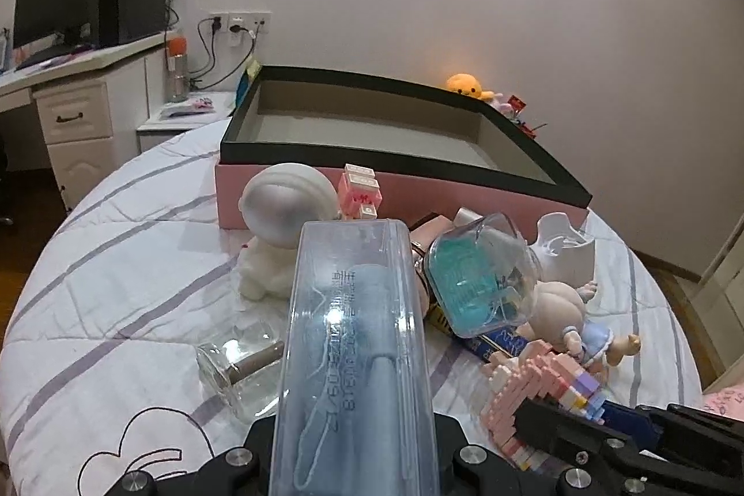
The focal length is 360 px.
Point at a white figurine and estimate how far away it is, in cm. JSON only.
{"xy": [290, 194], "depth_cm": 15.6}
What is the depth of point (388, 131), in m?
0.38
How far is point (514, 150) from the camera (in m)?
0.34
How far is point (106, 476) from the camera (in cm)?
10.3
